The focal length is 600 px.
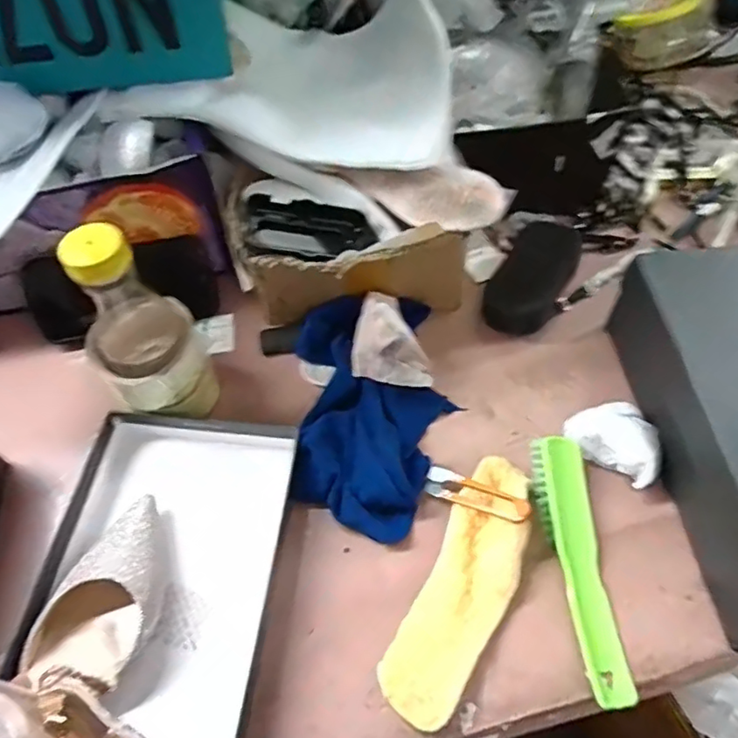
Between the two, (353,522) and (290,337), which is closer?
(353,522)

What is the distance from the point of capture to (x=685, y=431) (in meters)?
0.455

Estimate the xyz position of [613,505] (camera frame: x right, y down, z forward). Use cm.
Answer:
(19.7, 11.0, 48.1)

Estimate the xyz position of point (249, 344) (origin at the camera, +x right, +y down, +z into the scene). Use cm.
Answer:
(-11.5, -2.3, 57.5)

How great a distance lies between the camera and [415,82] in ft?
1.783

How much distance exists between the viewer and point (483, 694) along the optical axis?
0.411m

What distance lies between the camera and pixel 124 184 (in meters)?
0.496

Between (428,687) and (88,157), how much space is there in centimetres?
51.4

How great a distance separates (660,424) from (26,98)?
587 mm

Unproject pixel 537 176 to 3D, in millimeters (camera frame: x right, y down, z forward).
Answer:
(173, -199, 614)

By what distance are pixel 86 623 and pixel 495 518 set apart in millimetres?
305

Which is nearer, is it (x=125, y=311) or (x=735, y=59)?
(x=125, y=311)

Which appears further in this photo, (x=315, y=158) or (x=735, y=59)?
(x=735, y=59)

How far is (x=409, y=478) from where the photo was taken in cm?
48.2

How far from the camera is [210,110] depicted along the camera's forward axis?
52.6cm

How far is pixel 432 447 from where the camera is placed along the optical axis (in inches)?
19.88

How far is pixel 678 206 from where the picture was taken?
65.2cm

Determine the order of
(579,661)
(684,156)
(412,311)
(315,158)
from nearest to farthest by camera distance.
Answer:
(579,661) < (315,158) < (412,311) < (684,156)

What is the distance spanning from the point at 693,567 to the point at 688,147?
472 millimetres

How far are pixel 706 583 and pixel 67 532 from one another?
482mm

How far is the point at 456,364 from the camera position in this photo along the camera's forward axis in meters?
0.547

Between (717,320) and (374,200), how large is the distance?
29.6 centimetres

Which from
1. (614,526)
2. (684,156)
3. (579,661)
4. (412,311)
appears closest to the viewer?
(579,661)
